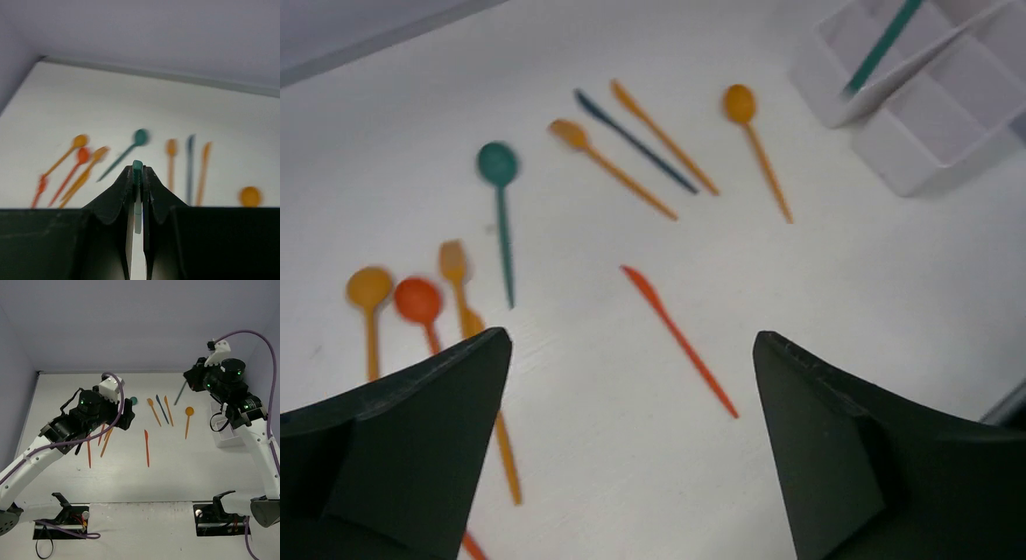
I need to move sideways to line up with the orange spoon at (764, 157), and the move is 137 mm right.
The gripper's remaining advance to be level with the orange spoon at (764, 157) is 364 mm.
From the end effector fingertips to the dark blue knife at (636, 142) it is 403 mm.
